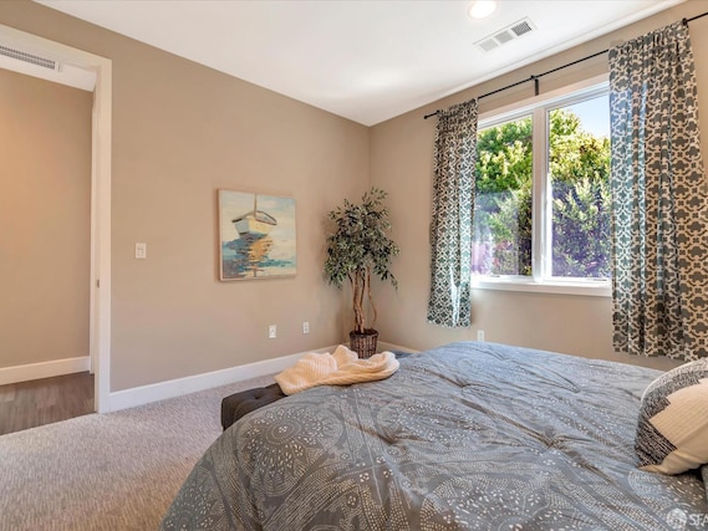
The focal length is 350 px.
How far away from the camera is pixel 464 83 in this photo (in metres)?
3.27

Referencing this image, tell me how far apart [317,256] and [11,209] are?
280 centimetres

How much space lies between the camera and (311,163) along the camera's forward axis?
3708 mm

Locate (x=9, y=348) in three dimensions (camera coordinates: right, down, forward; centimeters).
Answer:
(-309, 75, 312)

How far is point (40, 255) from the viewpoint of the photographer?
3.29 metres

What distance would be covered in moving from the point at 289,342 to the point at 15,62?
3414 millimetres

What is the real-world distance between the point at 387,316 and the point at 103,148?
10.1 feet

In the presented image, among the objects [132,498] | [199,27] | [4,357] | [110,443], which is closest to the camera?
[132,498]

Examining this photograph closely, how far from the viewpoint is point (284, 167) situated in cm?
347

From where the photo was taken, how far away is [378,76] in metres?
3.14

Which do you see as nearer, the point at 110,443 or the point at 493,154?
the point at 110,443

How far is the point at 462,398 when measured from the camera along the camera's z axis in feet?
4.11

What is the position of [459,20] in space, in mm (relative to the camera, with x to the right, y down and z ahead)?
(719, -1667, 2386)

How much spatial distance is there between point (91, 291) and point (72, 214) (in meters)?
0.79

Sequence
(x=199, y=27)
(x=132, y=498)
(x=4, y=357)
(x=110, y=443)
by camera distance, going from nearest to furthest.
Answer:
(x=132, y=498)
(x=110, y=443)
(x=199, y=27)
(x=4, y=357)

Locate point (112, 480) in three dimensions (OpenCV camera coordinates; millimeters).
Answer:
(-1206, 1075, 1745)

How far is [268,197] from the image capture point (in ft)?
10.9

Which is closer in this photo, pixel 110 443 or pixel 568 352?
pixel 110 443

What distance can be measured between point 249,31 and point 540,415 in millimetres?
2901

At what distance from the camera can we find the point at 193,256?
2.91 meters

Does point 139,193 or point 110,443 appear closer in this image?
point 110,443

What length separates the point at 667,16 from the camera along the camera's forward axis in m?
2.30

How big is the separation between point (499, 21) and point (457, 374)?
2.39 metres
